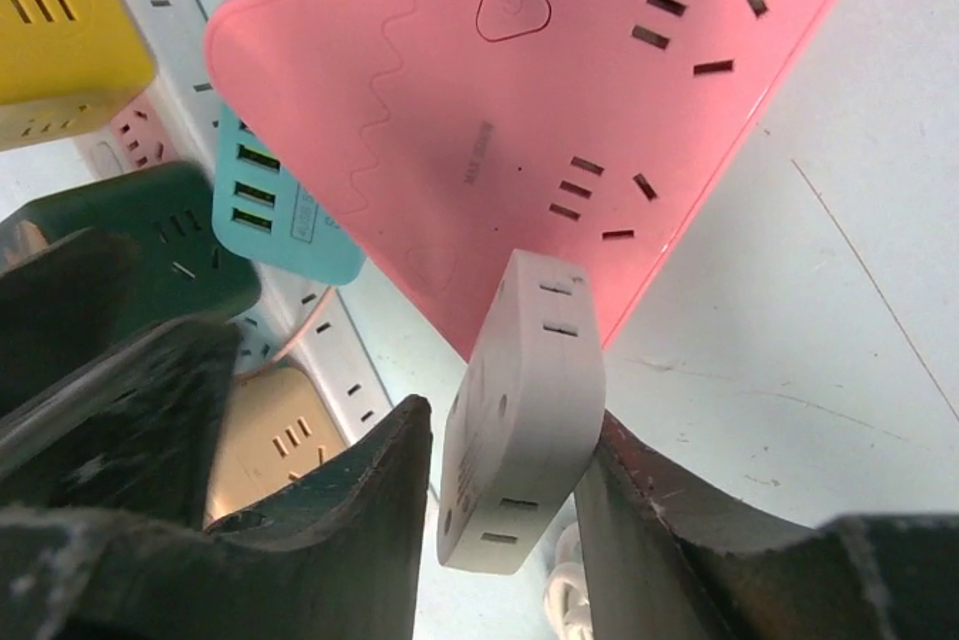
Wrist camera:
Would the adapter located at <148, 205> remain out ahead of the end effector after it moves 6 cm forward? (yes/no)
Yes
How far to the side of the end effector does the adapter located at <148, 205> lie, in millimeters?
114 mm left
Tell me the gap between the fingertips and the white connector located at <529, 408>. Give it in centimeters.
Roughly 4.6 cm
